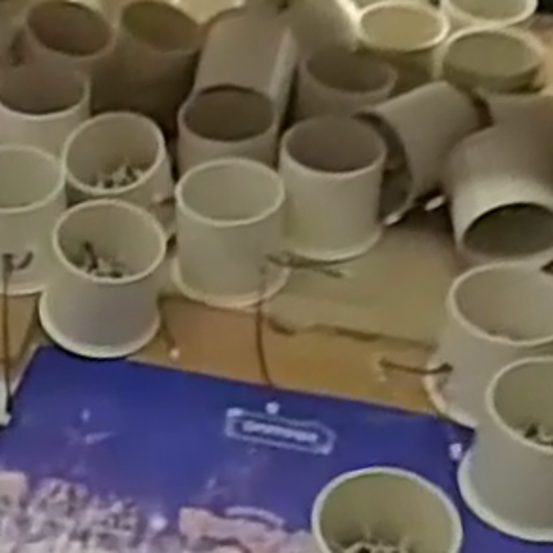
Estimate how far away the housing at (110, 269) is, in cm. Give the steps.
Endpoints: (103, 199), (103, 359)
Real size ~ 7.3 cm
Size in the image = 359 - 199 = 160 px
Focal length ~ 1200 px
Distance from the camera = focal length * real size / size in the image = 1200 * 7.3 / 160 = 54.8 cm
